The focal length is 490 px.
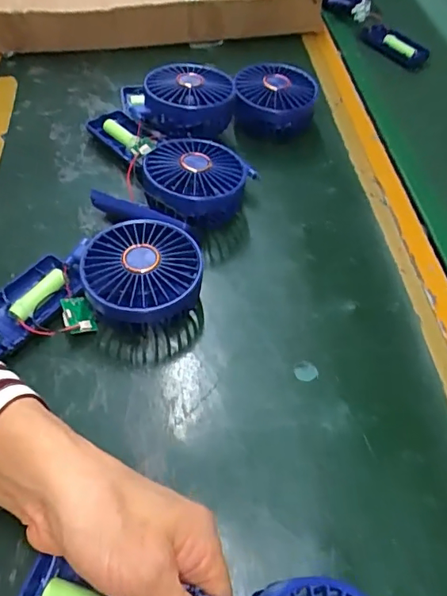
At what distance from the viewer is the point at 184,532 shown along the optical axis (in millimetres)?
217

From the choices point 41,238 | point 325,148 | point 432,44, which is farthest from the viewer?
point 432,44

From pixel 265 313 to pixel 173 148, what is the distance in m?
0.168

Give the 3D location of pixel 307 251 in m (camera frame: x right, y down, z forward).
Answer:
(0.073, -0.041, 0.434)

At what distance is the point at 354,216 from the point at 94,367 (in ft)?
0.885

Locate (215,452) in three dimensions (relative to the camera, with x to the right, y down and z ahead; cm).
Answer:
(-0.5, 9.9, 31.5)

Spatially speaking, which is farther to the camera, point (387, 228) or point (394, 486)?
point (387, 228)

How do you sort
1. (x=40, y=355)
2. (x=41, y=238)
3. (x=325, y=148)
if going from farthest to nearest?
1. (x=325, y=148)
2. (x=41, y=238)
3. (x=40, y=355)

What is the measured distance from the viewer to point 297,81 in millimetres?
512

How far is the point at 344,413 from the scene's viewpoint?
340 millimetres

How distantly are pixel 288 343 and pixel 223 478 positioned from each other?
116 millimetres

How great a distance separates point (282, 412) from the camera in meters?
0.337

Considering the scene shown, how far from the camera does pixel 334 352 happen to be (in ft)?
1.214

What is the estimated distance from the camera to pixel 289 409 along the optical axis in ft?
1.110

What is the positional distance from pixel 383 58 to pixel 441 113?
0.120 metres

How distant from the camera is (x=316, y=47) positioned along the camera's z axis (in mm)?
643

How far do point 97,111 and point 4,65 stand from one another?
14.6 cm

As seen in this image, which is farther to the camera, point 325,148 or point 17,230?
point 325,148

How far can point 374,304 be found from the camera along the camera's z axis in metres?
0.398

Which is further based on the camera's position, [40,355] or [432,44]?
[432,44]

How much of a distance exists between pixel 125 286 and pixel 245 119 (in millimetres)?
256

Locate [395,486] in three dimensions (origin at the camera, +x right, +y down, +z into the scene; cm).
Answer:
(10.9, 11.9, 31.0)

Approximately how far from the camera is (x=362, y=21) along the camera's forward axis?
69.6 centimetres
